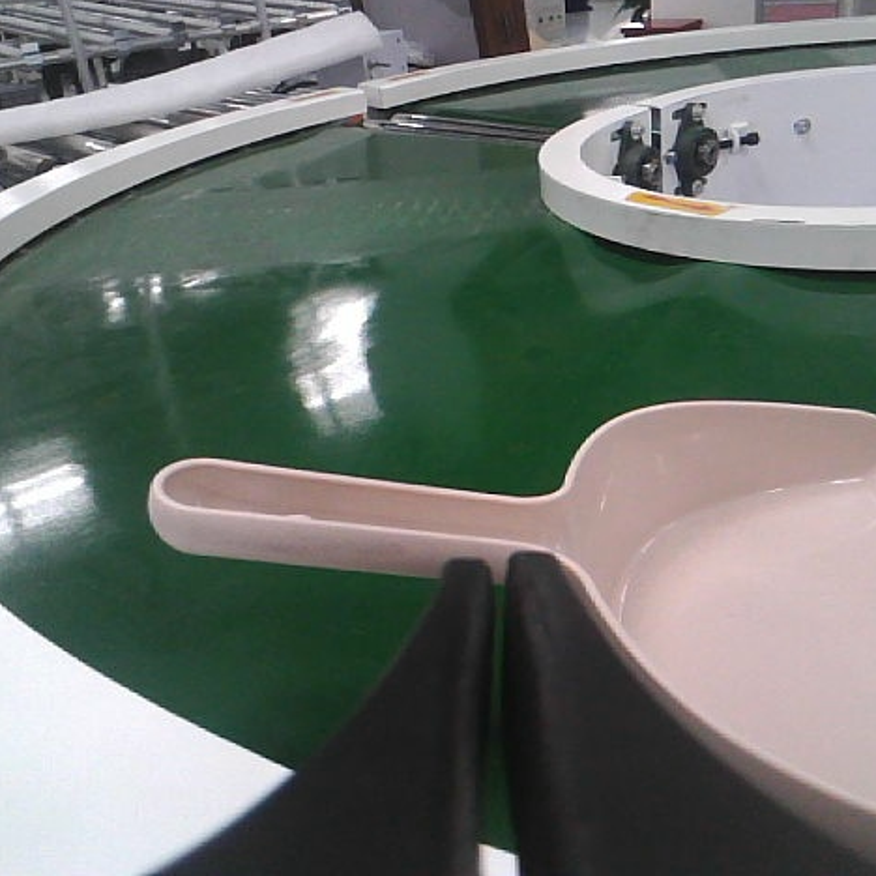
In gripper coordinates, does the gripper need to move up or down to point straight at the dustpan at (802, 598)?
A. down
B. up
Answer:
A
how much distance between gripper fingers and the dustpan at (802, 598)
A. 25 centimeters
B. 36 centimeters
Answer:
A
